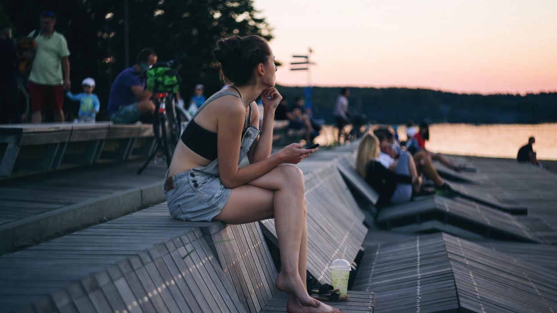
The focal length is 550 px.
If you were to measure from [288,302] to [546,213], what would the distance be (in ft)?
30.9

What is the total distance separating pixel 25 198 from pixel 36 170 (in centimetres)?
146

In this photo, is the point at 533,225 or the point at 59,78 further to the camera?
the point at 533,225

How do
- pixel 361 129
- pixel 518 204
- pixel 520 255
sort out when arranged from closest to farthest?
pixel 520 255 < pixel 518 204 < pixel 361 129

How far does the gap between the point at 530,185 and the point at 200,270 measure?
14244 millimetres

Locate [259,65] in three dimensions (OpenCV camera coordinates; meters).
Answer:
(-0.12, -0.56, 3.39)

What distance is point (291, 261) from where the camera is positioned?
3.18 m

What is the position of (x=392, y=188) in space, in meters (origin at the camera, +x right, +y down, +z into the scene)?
(2.02, 0.57, 9.83)

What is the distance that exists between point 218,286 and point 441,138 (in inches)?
2341

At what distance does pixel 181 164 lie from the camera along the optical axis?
11.1 ft

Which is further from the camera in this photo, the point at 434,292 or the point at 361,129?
the point at 361,129

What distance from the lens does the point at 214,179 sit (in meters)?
3.40

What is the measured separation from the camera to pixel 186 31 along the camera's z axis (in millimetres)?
33012

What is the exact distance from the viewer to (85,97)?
474 inches

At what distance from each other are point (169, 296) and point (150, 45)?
95.0ft

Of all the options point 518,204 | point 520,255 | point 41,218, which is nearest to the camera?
point 41,218

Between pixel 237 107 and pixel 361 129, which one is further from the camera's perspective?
pixel 361 129

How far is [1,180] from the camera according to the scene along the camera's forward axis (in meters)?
6.05

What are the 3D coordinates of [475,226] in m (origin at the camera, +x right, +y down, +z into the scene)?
(2.98, 1.05, 8.40)

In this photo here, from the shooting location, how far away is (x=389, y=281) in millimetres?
4902

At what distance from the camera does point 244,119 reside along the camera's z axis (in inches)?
128

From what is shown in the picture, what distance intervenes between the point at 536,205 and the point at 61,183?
32.5 feet

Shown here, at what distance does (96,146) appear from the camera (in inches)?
294
